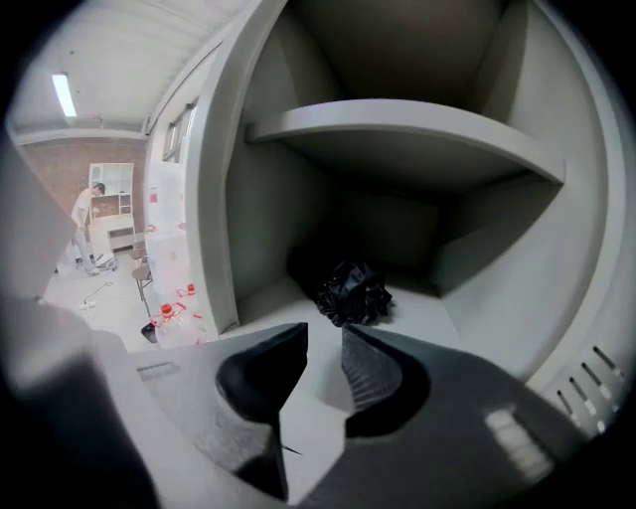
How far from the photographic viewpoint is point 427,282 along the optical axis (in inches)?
12.45

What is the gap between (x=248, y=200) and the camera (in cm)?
15.6

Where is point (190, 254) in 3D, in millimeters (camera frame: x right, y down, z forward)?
(-111, 4, 105)

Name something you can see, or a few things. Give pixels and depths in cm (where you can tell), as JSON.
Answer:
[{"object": "shelf", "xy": [397, 124], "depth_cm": 7.6}, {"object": "black folded umbrella", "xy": [350, 291]}]

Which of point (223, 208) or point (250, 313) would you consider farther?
point (250, 313)

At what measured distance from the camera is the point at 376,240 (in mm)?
444

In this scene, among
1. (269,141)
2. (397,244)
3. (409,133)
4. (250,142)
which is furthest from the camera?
(397,244)

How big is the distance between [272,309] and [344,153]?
8.75 inches

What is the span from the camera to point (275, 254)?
0.223 metres

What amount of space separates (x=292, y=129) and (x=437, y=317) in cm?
30.8

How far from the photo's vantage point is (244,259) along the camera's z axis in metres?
0.171

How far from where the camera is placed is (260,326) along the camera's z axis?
0.143 metres

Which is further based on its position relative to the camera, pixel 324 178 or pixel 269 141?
pixel 324 178

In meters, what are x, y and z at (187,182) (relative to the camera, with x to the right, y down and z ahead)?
(-0.102, -0.053, 0.088)

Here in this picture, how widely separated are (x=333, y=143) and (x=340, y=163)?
3.92 inches

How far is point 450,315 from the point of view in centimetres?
18.7

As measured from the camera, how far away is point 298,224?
0.883ft

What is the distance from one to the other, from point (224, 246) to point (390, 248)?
434mm
